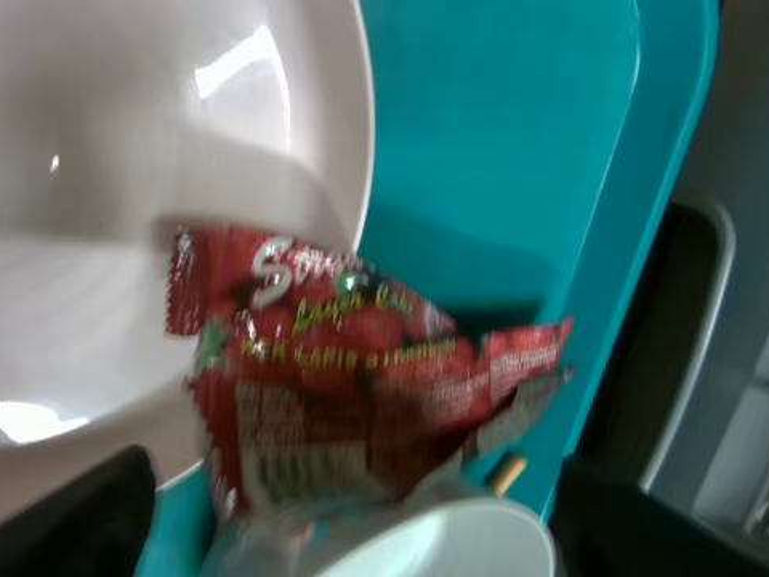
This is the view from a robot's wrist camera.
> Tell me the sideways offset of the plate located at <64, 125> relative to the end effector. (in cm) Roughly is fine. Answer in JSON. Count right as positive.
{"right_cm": -6}
